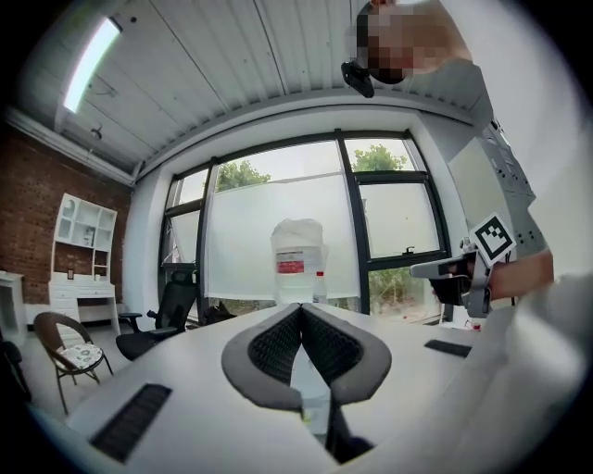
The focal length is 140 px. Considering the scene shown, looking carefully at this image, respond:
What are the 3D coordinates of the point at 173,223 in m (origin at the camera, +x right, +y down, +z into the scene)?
(-1.902, -0.197, 1.735)

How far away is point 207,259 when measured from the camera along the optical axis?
1.464 meters

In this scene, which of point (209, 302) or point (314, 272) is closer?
point (314, 272)

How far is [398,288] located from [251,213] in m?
1.673

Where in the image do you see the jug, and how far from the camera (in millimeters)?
(296, 258), 632 millimeters

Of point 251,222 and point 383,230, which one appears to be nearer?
point 383,230

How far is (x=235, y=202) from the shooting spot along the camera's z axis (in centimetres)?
153.8

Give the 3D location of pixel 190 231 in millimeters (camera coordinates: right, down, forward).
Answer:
(-1461, -61, 1638)

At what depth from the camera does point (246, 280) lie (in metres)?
1.347

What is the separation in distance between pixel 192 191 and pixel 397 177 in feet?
8.785

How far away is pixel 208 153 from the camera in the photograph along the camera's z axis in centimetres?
156.5

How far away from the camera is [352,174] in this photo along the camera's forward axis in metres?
1.253

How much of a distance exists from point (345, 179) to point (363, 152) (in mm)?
491

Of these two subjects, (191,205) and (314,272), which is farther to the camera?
(191,205)

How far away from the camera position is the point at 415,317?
3.303ft

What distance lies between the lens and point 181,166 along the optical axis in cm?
167.4

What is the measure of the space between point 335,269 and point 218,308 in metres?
1.182

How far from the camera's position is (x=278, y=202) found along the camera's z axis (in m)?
1.428
